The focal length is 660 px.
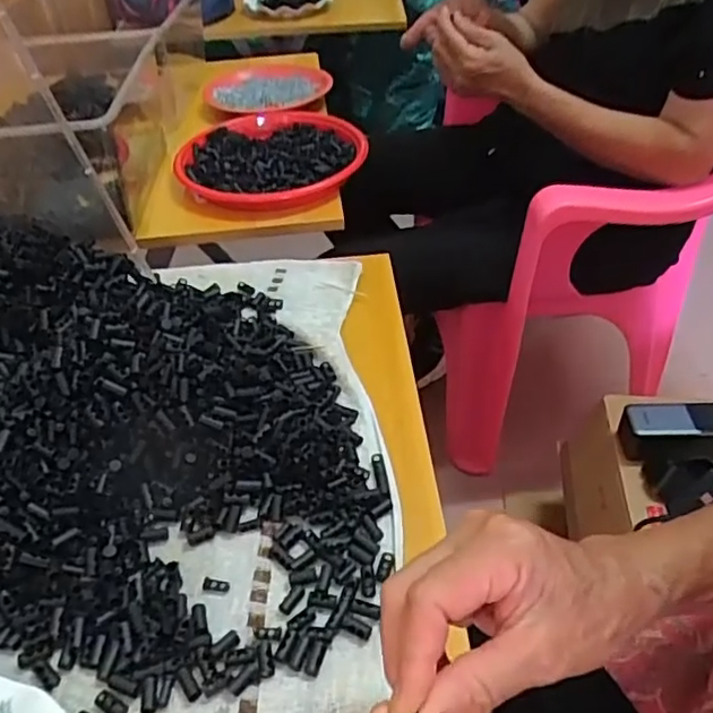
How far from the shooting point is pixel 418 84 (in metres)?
1.754

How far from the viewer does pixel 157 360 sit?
1.661ft

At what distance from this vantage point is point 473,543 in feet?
0.921

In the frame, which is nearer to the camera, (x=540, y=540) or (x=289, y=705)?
(x=540, y=540)

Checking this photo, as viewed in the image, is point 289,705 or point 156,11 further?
point 156,11

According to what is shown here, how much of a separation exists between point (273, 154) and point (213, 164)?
0.076 m

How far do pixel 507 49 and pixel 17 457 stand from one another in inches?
26.36

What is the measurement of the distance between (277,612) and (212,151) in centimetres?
62.5

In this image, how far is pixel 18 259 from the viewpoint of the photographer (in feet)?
1.847

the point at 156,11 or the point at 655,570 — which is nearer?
the point at 655,570

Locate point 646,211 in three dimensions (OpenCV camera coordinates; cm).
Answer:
(34.6, -17.4, 79.0)

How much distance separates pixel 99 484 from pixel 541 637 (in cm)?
32.4

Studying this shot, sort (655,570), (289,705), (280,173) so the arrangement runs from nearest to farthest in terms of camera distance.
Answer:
(655,570)
(289,705)
(280,173)

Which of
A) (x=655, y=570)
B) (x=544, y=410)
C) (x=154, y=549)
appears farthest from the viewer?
(x=544, y=410)

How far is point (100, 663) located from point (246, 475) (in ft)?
0.484

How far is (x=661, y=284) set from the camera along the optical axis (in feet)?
3.163

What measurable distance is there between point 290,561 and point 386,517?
73mm

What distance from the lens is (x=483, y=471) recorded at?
107.9 centimetres

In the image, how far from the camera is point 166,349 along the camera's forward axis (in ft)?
1.686

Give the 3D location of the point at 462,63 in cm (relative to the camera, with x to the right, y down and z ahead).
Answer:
(12.3, -34.1, 77.2)

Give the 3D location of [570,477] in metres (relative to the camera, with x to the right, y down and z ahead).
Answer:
(0.297, 0.167, 0.917)

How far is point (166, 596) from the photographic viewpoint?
420mm

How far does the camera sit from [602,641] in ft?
0.915
